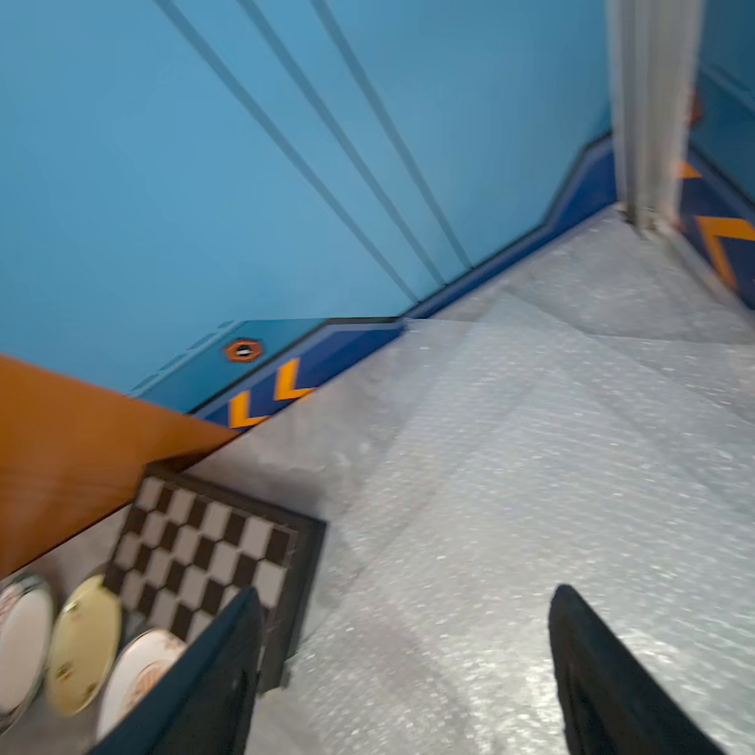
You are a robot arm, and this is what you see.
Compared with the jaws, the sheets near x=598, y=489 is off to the right.
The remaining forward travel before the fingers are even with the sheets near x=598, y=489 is 8.6 in.
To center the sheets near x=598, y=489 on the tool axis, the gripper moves 6.3 in right and 6.2 in down.
